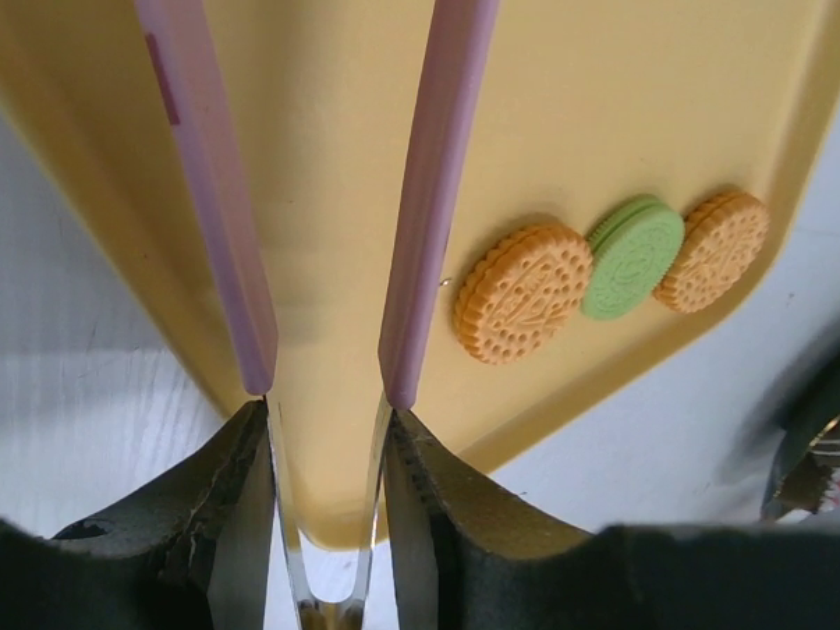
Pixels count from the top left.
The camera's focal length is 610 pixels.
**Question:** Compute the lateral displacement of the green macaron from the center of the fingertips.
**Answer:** 10.0 cm to the right

